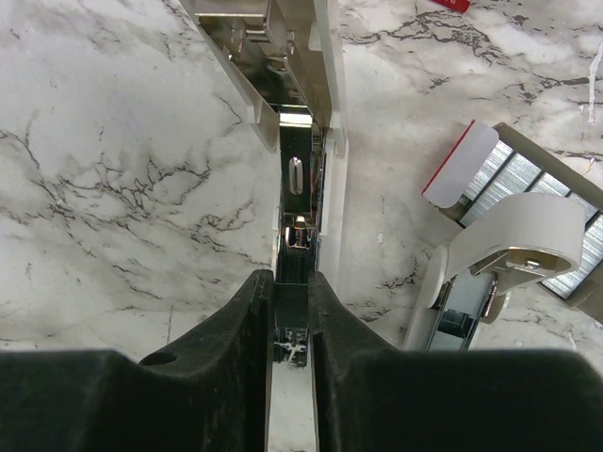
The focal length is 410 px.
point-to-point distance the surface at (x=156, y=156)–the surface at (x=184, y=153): 14 mm
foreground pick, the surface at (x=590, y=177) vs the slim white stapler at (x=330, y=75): The slim white stapler at (x=330, y=75)
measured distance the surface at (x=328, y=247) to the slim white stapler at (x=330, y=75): 87 mm
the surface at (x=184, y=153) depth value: 187 mm
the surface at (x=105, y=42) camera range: 183 mm
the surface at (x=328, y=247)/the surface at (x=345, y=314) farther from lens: The surface at (x=328, y=247)
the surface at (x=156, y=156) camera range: 189 mm
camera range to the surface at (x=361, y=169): 174 mm
